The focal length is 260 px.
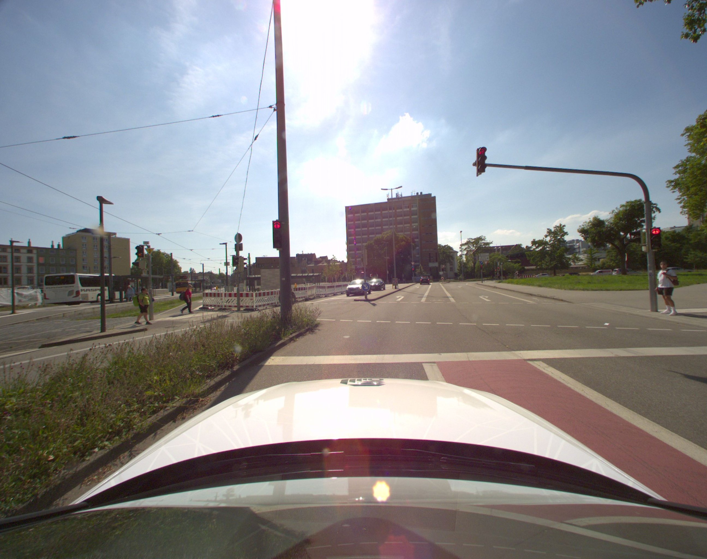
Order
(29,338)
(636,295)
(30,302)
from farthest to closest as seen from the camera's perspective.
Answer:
(30,302) > (636,295) > (29,338)

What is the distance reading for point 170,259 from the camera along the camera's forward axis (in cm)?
4401

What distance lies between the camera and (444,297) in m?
18.6

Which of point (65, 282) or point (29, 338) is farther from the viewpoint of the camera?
point (65, 282)

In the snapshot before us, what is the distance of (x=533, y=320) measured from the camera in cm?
891

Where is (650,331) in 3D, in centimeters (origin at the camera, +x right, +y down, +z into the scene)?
(765, 138, 693)

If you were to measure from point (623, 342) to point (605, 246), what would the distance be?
47298mm

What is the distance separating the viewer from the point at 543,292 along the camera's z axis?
20139mm

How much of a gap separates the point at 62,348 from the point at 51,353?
28.7 inches

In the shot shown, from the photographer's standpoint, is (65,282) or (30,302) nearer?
(65,282)

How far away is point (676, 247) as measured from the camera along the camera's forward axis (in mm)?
74913

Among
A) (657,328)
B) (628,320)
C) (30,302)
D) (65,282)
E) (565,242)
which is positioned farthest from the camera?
(565,242)

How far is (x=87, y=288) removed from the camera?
26.8 metres

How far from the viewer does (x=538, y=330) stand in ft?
24.0

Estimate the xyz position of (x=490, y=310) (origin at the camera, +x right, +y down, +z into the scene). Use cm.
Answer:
(579, 141, 1159)

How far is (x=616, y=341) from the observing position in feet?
19.4

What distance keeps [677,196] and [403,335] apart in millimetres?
37217

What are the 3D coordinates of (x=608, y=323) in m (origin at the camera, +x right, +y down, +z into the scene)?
(7.63, 1.38, 8.07)

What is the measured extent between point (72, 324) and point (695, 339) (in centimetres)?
2253

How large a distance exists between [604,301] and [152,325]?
70.2ft

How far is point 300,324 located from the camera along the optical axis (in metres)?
7.50

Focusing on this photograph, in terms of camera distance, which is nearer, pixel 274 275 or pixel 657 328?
pixel 657 328

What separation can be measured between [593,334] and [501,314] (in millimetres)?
3694
